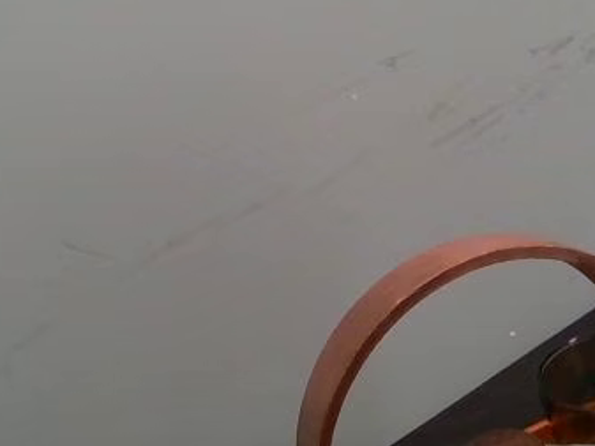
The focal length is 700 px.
The range from the camera to the point at <320, 87> is 386 millimetres.
The range from the camera to the point at <48, 362> is 350 millimetres.
The distance of the point at <48, 362> from the point at <375, 69> is about 234 millimetres.
Between the point at <6, 44> and the point at <553, 55>, the more distant from the lens is the point at <553, 55>.
The point at <375, 69> sits 395 millimetres from the camera.
The vector from the point at <442, 59> to the point at <465, 402> has a length of 199 millimetres.
From where the picture was taken, the point at <442, 59> is about 407 millimetres away.
Taking depth into account, the point at <320, 87> and the point at <6, 44> are 162 millimetres apart.
